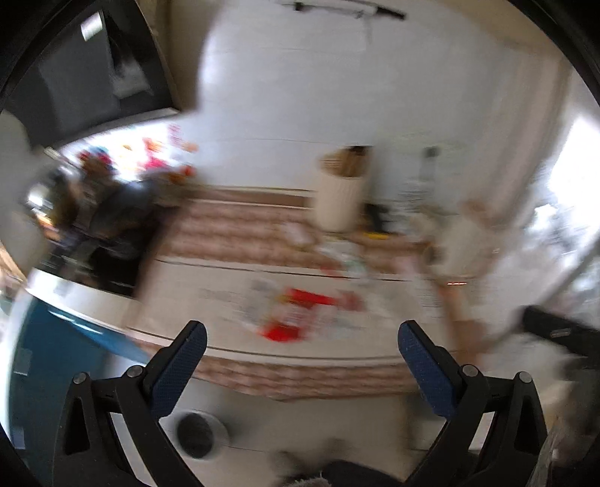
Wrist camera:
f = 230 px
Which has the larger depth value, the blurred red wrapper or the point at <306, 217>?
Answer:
The point at <306, 217>.
